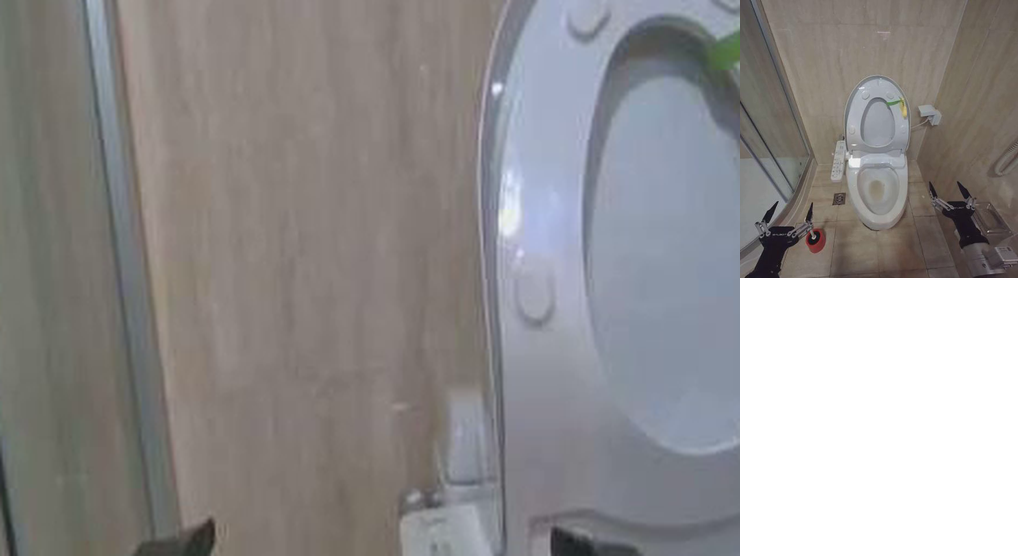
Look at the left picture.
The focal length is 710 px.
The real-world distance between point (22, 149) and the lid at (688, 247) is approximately 28.3 inches.
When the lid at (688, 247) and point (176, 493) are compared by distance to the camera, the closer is the lid at (688, 247).
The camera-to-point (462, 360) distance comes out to 39.4 inches.
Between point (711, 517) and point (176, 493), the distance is 27.5 inches.
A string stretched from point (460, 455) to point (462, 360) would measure 7.2 inches.
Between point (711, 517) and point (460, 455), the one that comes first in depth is point (711, 517).
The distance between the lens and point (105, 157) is 36.3 inches.
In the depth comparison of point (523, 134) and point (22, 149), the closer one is point (523, 134).
